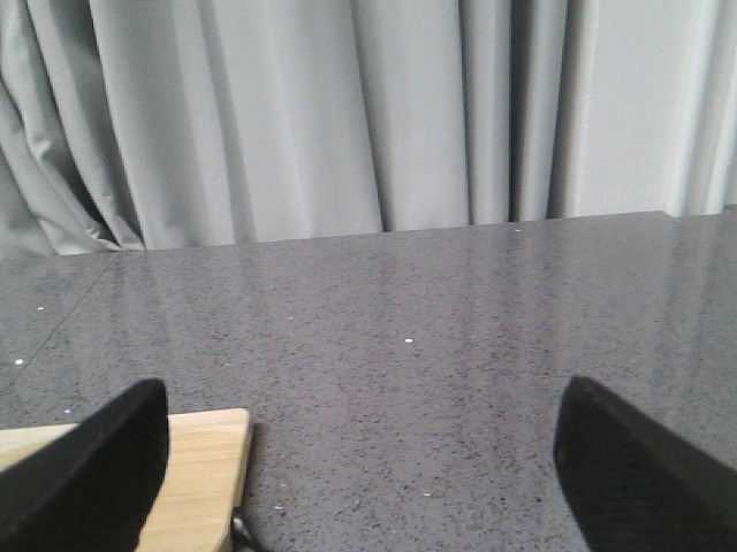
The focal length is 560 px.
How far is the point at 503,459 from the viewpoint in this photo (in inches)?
14.04

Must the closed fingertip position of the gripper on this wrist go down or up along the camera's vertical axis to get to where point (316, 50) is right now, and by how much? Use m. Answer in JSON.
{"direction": "up", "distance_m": 0.260}

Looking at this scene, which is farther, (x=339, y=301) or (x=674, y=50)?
(x=674, y=50)

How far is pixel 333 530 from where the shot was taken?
317 millimetres

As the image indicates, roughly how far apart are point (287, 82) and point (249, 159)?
4.37 inches

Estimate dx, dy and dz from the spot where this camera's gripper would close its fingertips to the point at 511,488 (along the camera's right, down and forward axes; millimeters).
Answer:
(82, 101, 219)

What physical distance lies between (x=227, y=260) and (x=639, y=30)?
0.521 m

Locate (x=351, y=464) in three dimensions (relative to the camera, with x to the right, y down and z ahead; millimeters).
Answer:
(-13, 128, 361)

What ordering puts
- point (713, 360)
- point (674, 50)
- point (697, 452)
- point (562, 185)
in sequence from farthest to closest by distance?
point (562, 185) → point (674, 50) → point (713, 360) → point (697, 452)

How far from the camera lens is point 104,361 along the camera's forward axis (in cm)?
48.5

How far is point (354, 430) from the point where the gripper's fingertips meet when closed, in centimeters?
28.3

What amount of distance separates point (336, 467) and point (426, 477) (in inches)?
2.24

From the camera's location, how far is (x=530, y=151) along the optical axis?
0.677m

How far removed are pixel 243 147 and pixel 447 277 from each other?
295 mm

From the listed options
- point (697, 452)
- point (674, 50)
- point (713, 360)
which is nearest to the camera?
point (697, 452)

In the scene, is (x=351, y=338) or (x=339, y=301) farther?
(x=339, y=301)

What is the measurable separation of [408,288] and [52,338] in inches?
13.25

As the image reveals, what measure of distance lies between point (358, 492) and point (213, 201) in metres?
0.456

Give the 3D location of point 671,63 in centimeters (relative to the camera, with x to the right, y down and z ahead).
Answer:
(33.0, -22.1, 62.8)

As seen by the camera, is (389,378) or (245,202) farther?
(245,202)

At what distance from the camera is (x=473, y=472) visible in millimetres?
349

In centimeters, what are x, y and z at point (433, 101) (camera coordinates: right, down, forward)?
(6.9, -18.4, 64.1)

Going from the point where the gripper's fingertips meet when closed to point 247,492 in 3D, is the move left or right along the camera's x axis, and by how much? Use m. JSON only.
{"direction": "left", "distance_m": 0.077}

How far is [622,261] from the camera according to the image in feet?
1.929

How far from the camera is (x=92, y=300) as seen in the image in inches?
23.14

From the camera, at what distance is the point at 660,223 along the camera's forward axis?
2.195ft

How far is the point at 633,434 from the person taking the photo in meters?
0.091
